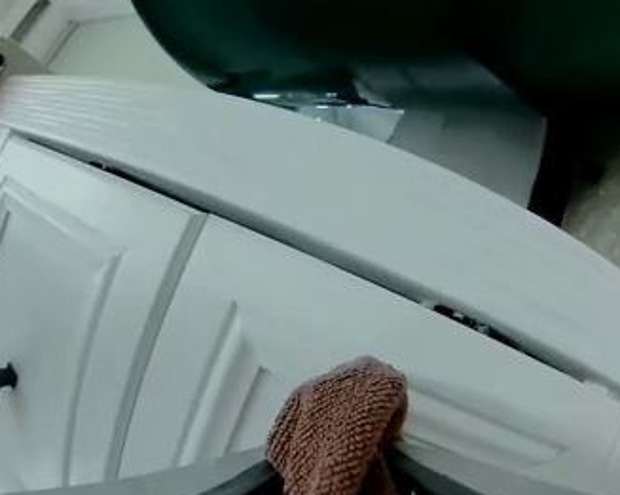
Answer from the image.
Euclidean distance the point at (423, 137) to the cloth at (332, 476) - 26.1 in
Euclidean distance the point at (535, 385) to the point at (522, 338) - 0.8 in
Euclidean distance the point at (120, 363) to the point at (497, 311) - 6.5 in
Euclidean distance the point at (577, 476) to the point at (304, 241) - 6.4 in
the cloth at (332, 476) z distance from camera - 2.4 in
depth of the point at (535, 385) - 3.4 in
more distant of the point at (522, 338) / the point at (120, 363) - the point at (120, 363)
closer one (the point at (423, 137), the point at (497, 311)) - the point at (497, 311)
